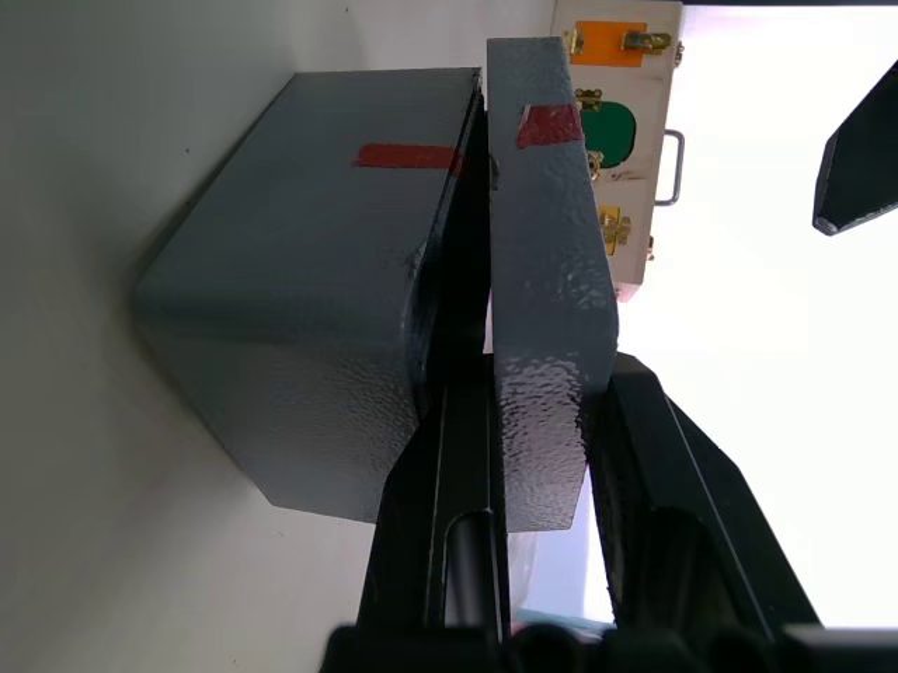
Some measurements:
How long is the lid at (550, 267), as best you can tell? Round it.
0.10 m.
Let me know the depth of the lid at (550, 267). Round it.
0.07 m.
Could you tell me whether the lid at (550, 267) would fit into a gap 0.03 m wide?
Yep.
